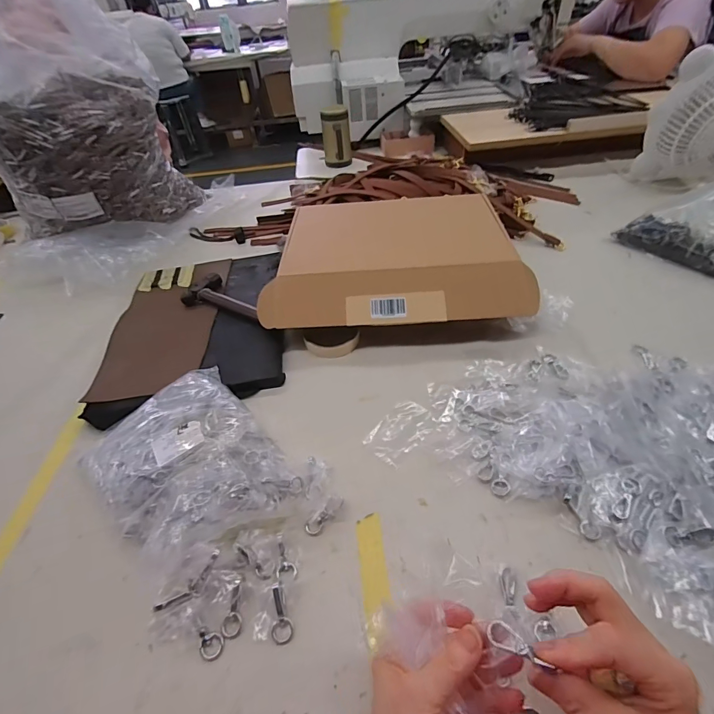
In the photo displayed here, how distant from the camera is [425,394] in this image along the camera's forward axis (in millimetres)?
498

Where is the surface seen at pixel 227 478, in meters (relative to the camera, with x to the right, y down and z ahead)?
(-0.133, 0.124, 0.397)

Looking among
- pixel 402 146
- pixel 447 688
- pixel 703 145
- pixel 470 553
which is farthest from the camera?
pixel 402 146

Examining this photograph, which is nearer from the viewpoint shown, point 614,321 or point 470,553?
point 470,553

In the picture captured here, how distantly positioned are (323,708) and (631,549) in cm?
29.2

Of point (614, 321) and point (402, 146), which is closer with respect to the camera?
point (614, 321)

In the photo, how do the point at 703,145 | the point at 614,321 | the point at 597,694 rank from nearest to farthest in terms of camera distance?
1. the point at 597,694
2. the point at 614,321
3. the point at 703,145

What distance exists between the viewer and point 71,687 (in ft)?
1.026

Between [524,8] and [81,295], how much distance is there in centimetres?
165.9

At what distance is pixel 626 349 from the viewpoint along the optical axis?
547 millimetres

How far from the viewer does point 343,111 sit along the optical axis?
113.5 centimetres

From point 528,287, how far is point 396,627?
454mm

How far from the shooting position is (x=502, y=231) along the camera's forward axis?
0.622 meters

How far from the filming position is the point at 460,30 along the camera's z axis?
136.4cm

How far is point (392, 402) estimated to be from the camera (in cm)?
49.9

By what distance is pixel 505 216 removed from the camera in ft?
2.588

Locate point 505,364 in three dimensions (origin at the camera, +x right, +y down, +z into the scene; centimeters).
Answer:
(20.5, 1.0, 53.3)

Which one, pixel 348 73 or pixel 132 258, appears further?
pixel 348 73

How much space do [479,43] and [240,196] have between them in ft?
3.581

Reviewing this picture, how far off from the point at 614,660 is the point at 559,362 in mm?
378

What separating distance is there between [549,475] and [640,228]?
0.616 metres

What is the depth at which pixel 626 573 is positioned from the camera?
342 mm

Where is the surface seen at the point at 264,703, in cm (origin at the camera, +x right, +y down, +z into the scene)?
(-7.2, 26.8, 30.0)
